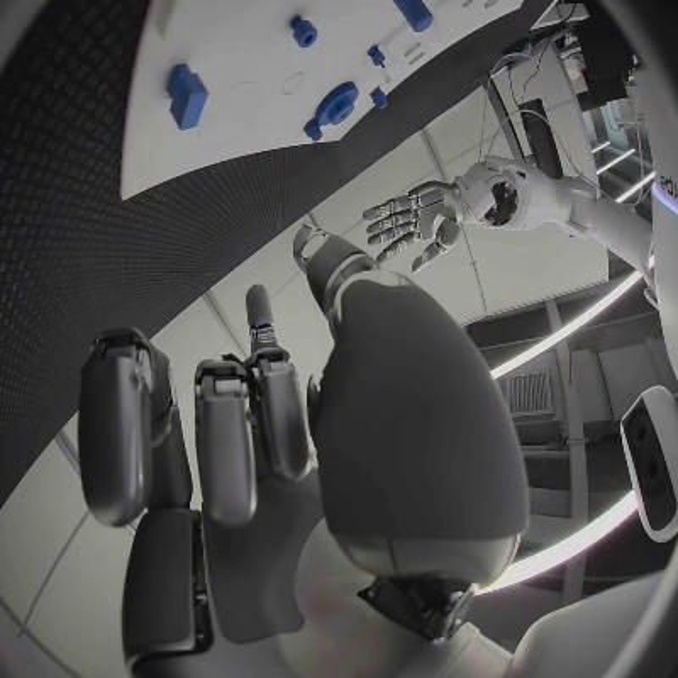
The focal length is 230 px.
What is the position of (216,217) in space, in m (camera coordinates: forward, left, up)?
(0.319, 0.196, 0.159)

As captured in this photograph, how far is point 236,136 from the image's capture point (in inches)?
6.85

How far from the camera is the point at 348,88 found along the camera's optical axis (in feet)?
0.685

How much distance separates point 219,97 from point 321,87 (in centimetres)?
12.6

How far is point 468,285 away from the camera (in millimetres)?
1578

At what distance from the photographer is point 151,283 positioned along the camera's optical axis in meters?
0.299

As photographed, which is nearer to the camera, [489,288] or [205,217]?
[205,217]

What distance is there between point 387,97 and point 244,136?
328mm

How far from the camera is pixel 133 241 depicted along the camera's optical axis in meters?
0.172

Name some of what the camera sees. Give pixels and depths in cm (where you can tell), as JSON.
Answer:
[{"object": "small blue block", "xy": [188, 94]}, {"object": "gear", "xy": [338, 102], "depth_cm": 22.2}, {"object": "board", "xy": [243, 19]}]

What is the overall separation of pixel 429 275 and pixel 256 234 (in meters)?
1.320

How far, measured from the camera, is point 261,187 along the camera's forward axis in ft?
1.188

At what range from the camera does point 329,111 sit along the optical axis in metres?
0.230

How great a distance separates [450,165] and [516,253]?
708 mm

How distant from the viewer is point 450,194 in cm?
37.7

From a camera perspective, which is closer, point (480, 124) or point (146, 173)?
point (146, 173)

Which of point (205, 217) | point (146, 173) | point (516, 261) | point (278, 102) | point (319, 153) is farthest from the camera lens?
point (516, 261)

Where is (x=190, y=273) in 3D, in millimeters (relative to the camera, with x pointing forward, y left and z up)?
(447, 335, 120)
